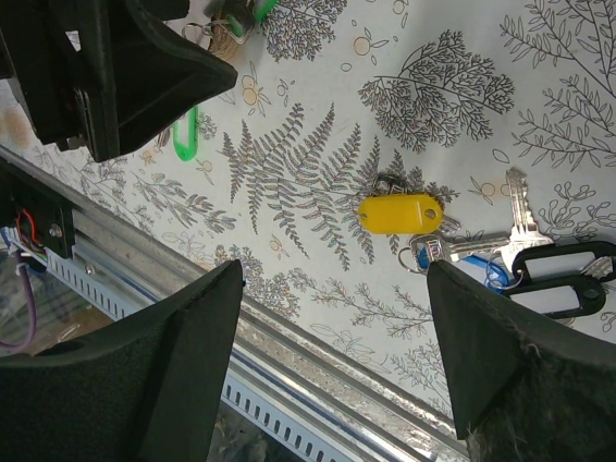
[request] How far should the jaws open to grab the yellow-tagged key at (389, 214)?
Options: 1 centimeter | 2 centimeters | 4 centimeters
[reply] 2 centimeters
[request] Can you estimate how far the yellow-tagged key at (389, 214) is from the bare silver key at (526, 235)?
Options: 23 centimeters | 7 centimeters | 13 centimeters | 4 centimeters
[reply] 7 centimeters
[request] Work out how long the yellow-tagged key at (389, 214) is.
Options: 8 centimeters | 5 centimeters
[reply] 5 centimeters
